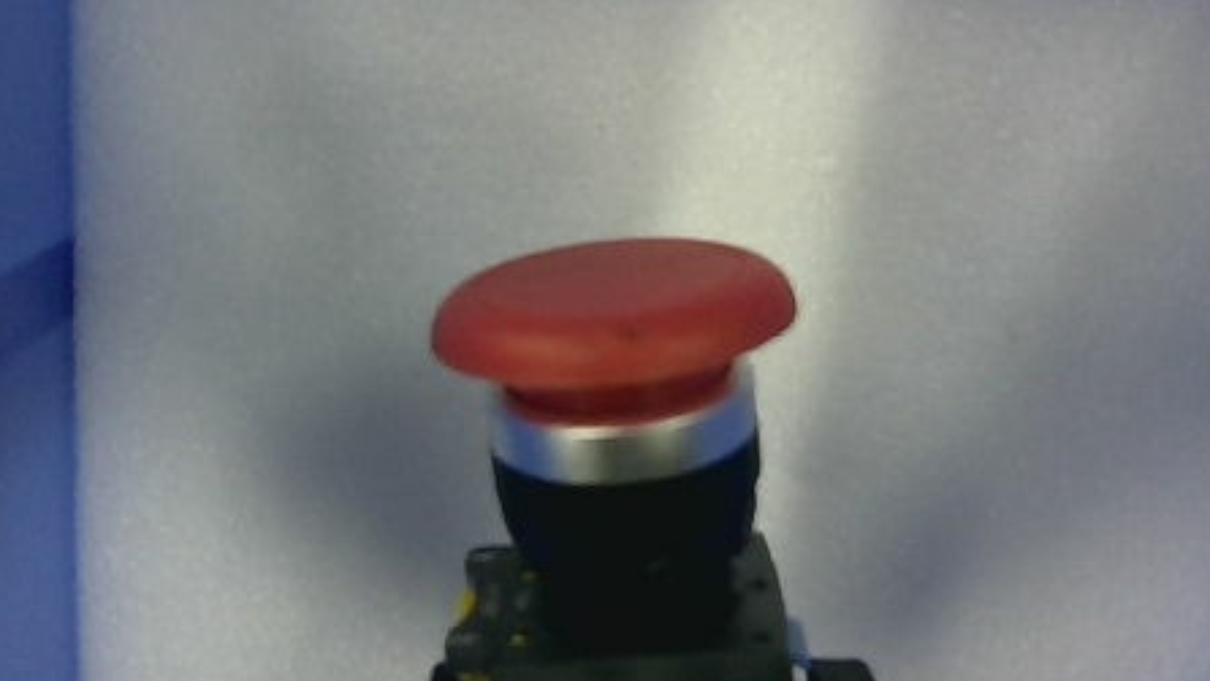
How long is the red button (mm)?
40 millimetres
